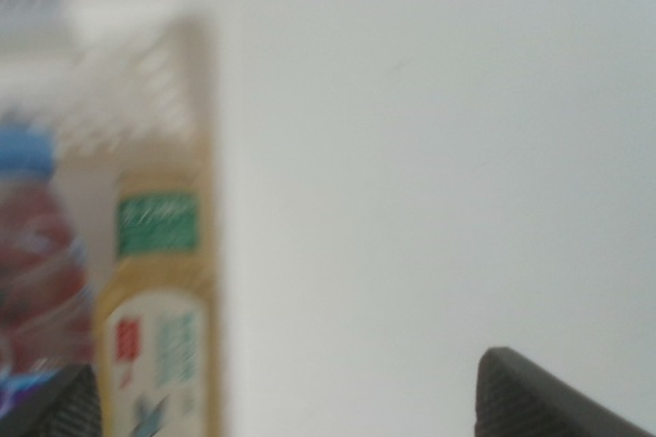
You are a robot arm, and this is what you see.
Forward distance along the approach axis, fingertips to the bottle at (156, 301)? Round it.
about 13 centimetres
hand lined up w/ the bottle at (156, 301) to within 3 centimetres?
no
